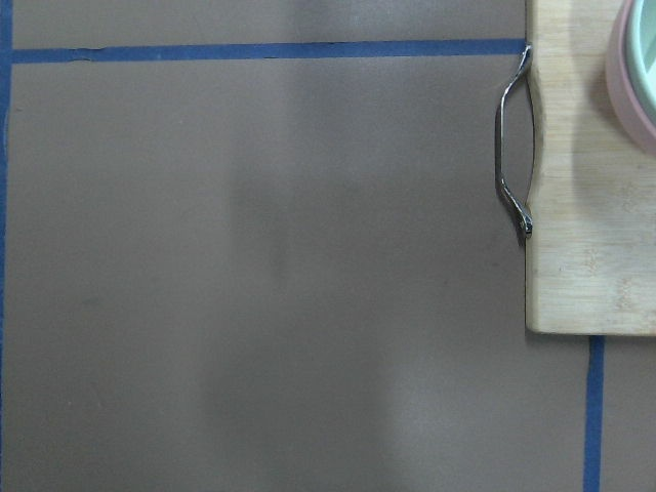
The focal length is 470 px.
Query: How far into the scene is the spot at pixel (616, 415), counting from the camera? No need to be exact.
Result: 30 cm
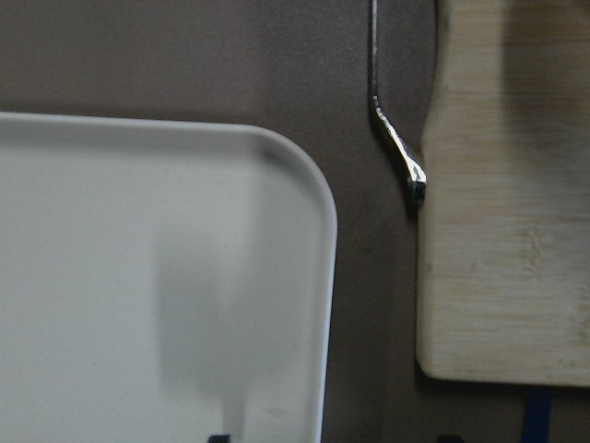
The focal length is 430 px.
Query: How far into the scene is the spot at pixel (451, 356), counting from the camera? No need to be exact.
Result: 14 cm
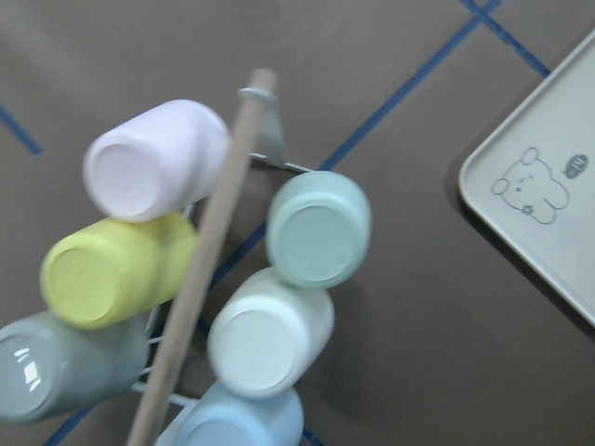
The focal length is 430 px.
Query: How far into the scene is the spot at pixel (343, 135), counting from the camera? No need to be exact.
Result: 41 cm
